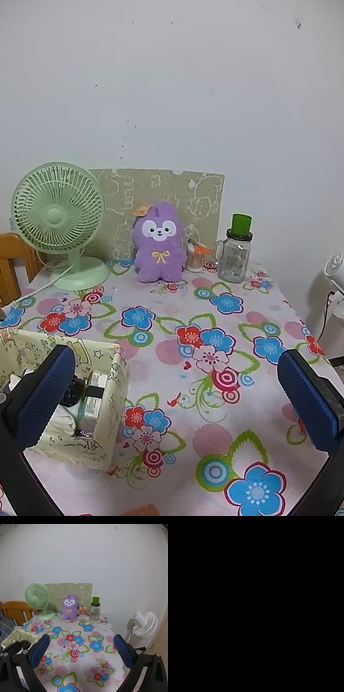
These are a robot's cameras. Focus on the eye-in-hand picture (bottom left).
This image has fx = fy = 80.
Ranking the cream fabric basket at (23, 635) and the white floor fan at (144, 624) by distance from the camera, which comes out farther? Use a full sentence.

Given the cream fabric basket at (23, 635) and the white floor fan at (144, 624), the farther one from the lens is the white floor fan.

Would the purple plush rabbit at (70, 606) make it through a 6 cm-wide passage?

no

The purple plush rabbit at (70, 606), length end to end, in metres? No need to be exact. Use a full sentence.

Measured along its longest side, the purple plush rabbit at (70, 606) is about 0.22 m.

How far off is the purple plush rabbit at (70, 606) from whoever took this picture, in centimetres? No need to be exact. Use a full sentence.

Looking through the camera, the purple plush rabbit at (70, 606) is about 64 cm away.

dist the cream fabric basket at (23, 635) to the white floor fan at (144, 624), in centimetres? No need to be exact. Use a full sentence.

The white floor fan at (144, 624) lies at a distance from the cream fabric basket at (23, 635) of about 93 cm.

